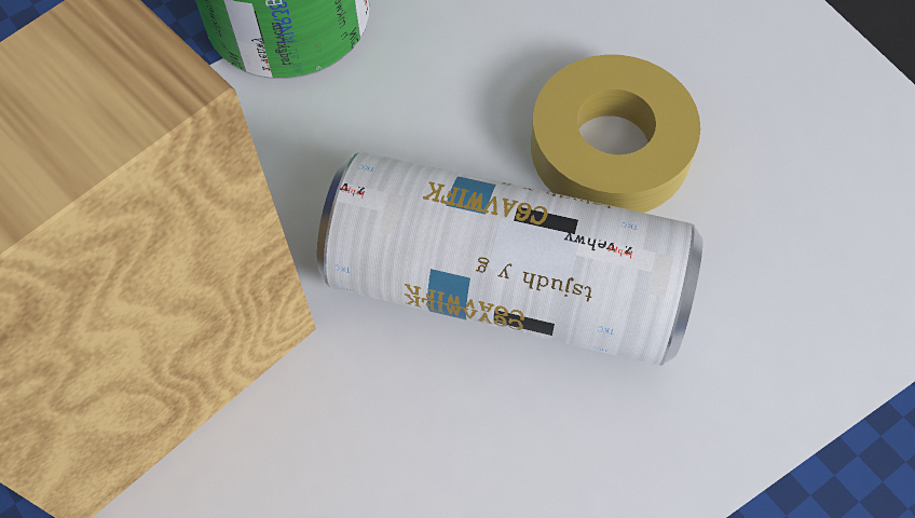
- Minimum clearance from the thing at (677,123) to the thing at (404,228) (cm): 1.5
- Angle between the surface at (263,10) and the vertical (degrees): 0
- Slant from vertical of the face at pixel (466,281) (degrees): 37
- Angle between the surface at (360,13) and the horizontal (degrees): 90
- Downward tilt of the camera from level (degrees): 63
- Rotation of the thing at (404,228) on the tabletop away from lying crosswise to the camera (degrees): 15
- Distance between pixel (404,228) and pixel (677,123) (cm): 13.0
